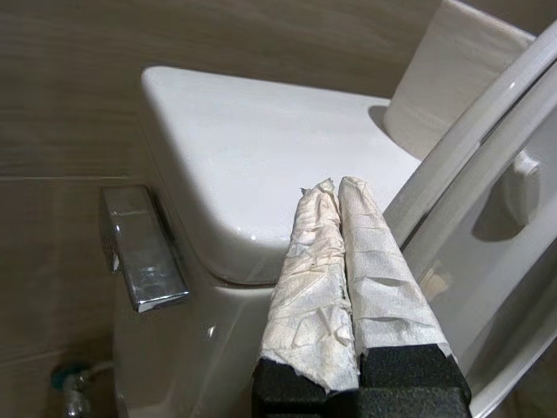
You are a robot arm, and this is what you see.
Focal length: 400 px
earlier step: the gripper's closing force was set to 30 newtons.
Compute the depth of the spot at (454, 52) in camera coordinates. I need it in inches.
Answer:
10.0 in from the camera.
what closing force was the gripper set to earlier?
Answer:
it was set to 30 newtons.
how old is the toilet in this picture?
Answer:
i can't tell how old it is from a photo.
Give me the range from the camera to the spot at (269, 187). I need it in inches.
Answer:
I'd say 7.7 in.
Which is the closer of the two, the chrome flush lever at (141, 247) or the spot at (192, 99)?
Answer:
The chrome flush lever at (141, 247) is in front.
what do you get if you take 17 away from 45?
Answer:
you get 28.
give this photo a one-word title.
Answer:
bathroom
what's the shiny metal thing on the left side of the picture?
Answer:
it's the chrome flush lever on the toilet tank.
